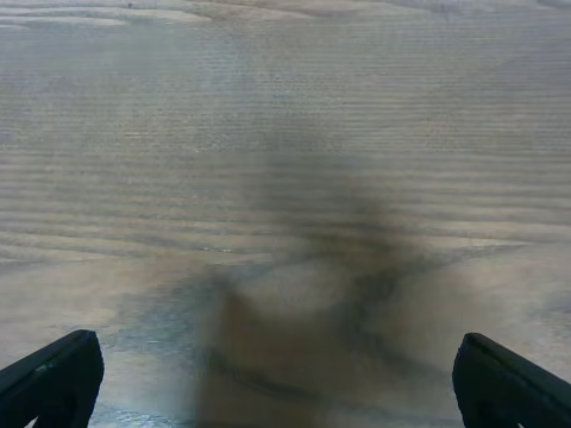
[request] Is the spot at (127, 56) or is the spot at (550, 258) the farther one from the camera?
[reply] the spot at (127, 56)
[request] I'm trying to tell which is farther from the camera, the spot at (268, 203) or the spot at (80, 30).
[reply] the spot at (80, 30)
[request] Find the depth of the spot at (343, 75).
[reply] 253 mm
